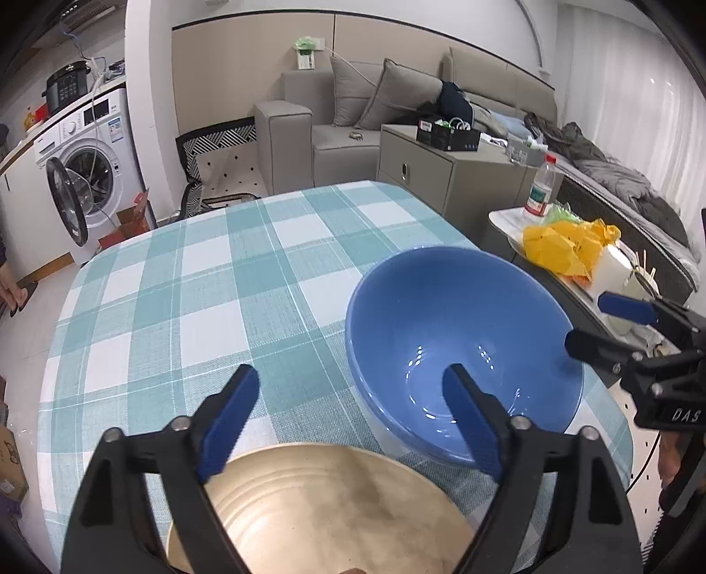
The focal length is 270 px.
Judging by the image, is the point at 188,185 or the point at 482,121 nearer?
the point at 482,121

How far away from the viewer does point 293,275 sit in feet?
1.08

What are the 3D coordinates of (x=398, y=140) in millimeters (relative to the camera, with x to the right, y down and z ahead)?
(161, -528, 822)

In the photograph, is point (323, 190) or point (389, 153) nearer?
point (323, 190)

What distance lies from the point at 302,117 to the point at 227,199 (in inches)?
29.97

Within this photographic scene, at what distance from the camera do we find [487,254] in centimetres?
20.5

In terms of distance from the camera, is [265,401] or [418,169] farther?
[418,169]

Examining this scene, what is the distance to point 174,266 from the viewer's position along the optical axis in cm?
33.4

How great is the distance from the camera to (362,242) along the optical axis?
385 mm

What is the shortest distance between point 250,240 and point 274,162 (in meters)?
0.81

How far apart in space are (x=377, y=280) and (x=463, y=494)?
0.19 m

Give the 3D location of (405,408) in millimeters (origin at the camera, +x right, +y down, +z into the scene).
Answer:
(41, 87, 190)

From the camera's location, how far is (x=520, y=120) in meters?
1.65

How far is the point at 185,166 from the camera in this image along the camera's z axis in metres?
1.39

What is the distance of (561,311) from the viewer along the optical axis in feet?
0.54

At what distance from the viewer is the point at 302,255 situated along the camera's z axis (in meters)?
0.36

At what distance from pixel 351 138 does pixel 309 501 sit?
4.479ft

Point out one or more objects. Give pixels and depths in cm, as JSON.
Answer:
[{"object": "beige plate", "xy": [326, 512], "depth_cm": 14.6}, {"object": "desk", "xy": [211, 283], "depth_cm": 31.3}, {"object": "blue bowl", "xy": [463, 340], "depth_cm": 22.5}]
